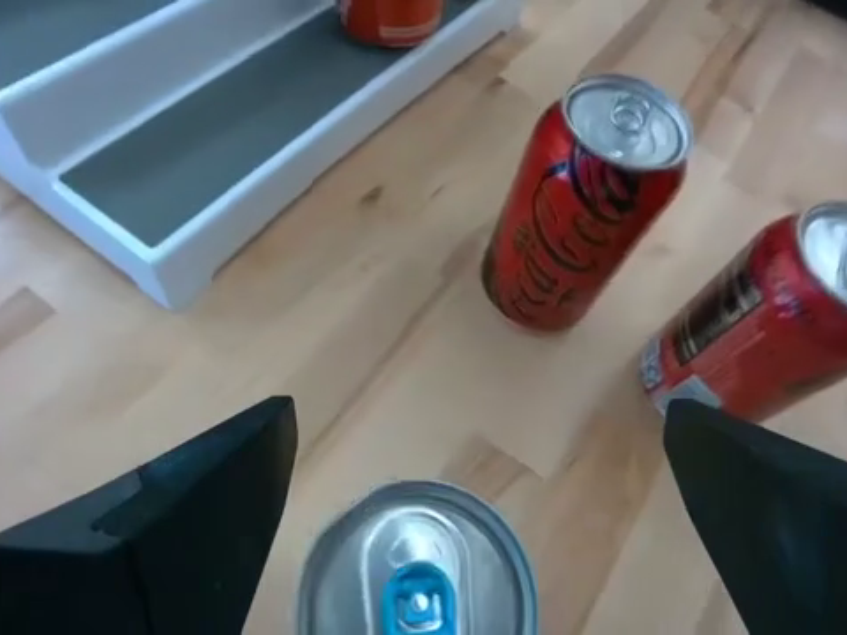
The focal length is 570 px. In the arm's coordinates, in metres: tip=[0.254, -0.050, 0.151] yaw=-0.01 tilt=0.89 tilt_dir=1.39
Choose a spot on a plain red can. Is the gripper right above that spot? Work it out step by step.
Plain red can: at (392, 27)
Spot straight below the gripper: (379, 551)
Error right in the picture ≈ -0.013 m, after correcting for the viewing angle (in raw pixels, the point is right of the landing spot)
Error up in the picture ≈ 0.278 m
Picture right, in the arm's axes = (cos(yaw), sin(yaw)) = (cos(-0.01), sin(-0.01)) = (1.000, -0.010)
Picture up, in the arm's axes = (-sin(yaw), cos(yaw)) = (0.010, 1.000)
Move = error right * picture right + error up * picture up = -0.013 * (1.000, -0.010) + 0.278 * (0.010, 1.000) = (-0.010, 0.278) m
Target = tip + move = (0.254, -0.050) + (-0.010, 0.278) = (0.244, 0.228) m
Length of the move = sqrt((-0.010)^2 + 0.278^2) = 0.278 m
Lined up (within 0.02 m)? 0.278 >= 0.02, so no
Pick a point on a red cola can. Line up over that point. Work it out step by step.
Red cola can: at (599, 177)
Spot straight below the gripper: (379, 551)
Error right in the picture ≈ 0.063 m
Error up in the picture ≈ 0.117 m
Picture right, in the arm's axes = (cos(yaw), sin(yaw)) = (cos(-0.01), sin(-0.01)) = (1.000, -0.010)
Picture up, in the arm's axes = (-sin(yaw), cos(yaw)) = (0.010, 1.000)
Move = error right * picture right + error up * picture up = 0.063 * (1.000, -0.010) + 0.117 * (0.010, 1.000) = (0.064, 0.116) m
Target = tip + move = (0.254, -0.050) + (0.064, 0.116) = (0.318, 0.066) m
Length of the move = sqrt(0.064^2 + 0.116^2) = 0.132 m
Lined up to begin with (within 0.02 m)? 0.132 >= 0.02, so no
